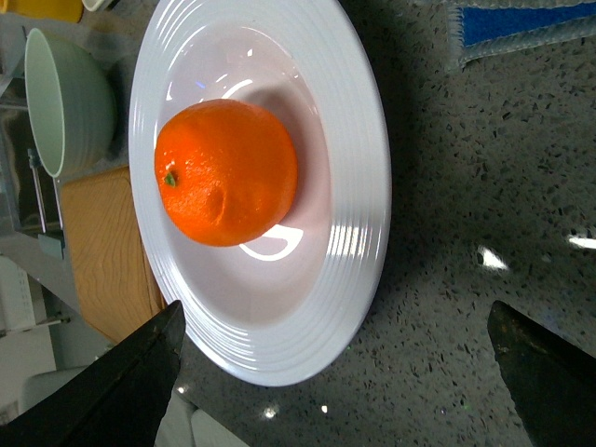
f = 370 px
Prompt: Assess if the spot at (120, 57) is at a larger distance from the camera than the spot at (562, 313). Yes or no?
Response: yes

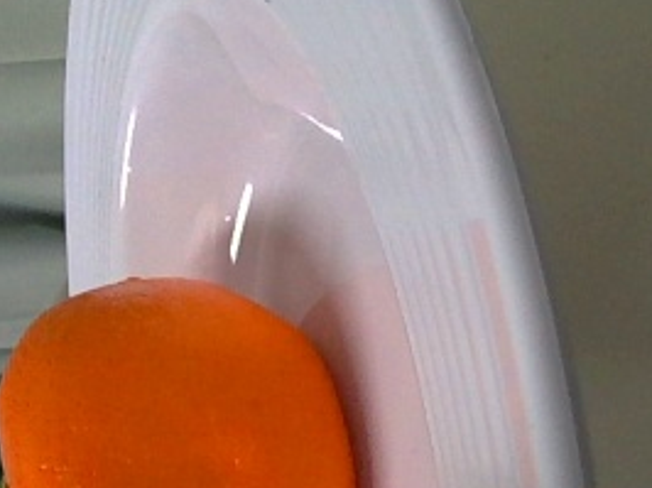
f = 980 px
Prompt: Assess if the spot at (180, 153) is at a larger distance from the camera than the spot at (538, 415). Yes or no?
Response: yes

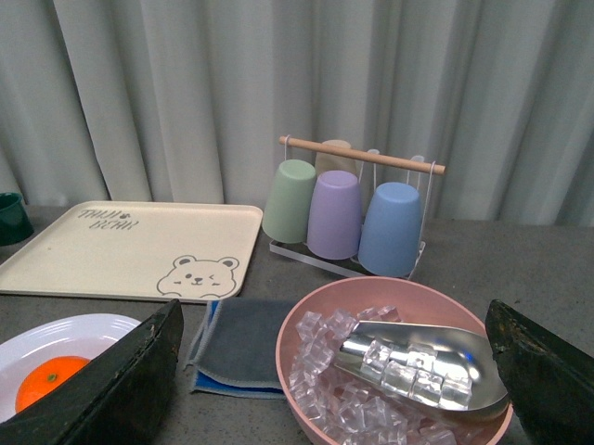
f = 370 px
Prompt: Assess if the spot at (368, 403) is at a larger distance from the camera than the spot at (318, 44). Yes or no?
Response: no

